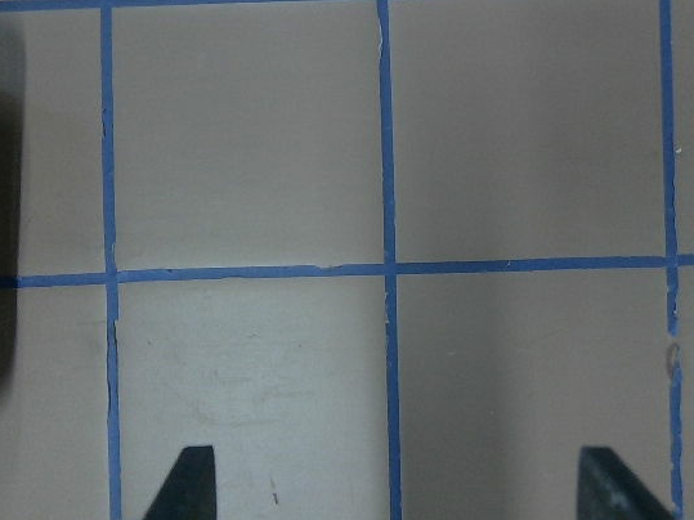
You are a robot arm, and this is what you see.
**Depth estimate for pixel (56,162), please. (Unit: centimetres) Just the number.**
51.0

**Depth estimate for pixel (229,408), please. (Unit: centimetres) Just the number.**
51.1

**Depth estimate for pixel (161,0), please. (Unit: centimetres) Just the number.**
50.8

